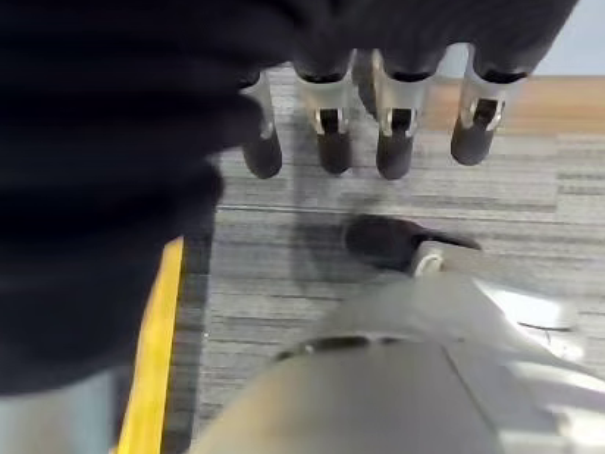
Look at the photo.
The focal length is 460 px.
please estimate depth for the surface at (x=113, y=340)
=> 68 millimeters
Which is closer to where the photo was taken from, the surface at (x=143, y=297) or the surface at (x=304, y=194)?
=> the surface at (x=143, y=297)
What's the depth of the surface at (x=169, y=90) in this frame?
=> 62 millimeters
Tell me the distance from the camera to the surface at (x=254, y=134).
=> 81 millimeters
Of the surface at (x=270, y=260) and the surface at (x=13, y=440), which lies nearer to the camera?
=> the surface at (x=13, y=440)
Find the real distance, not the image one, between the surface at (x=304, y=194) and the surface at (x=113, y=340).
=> 534 millimeters
